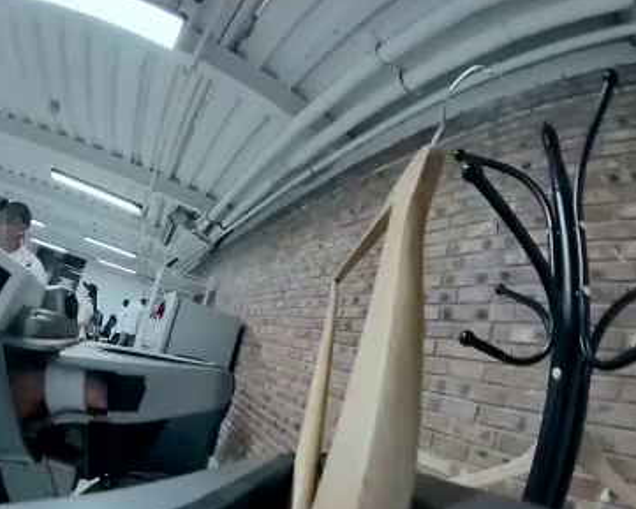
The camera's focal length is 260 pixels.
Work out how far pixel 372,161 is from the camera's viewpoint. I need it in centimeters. ~155.5cm
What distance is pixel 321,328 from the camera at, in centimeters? ~124.1cm
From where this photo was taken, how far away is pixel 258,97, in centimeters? ~159.7cm
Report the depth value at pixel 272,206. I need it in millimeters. ~2321mm
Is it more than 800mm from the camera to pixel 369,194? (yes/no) yes
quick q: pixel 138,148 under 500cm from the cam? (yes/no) yes
